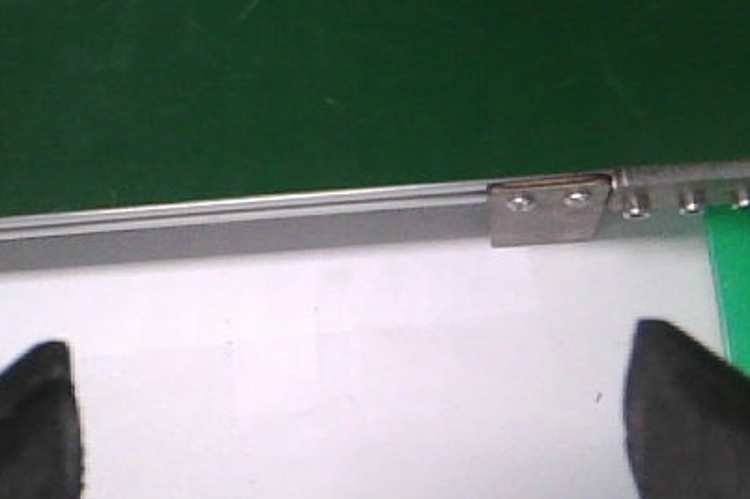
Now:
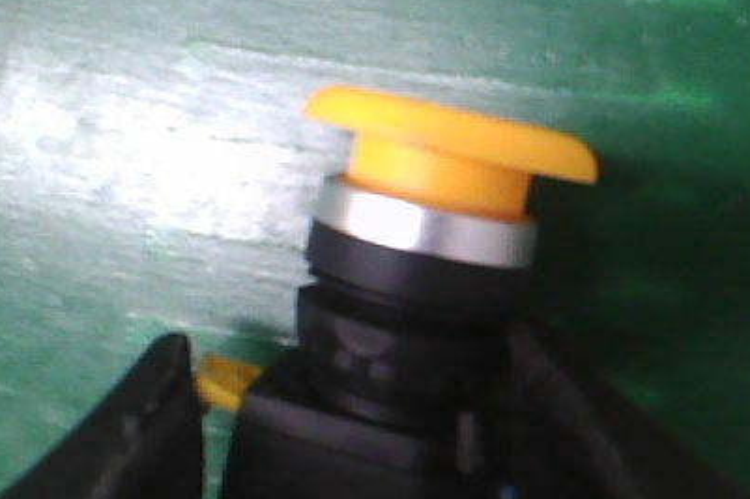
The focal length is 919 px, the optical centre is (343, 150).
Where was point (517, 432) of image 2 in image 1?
on the gripper
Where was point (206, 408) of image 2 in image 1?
on the gripper
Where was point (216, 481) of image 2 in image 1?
on the gripper
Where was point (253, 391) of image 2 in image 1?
on the gripper
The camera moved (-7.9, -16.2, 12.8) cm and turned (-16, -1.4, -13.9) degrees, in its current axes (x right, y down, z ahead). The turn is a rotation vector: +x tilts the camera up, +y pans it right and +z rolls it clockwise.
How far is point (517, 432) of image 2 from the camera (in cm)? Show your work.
Same point in image 1: it moves with the camera, so can't triangulate
Depth ≈ 8.7 cm
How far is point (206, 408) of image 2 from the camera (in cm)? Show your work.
Same point in image 1: it moves with the camera, so can't triangulate
Depth ≈ 9.3 cm
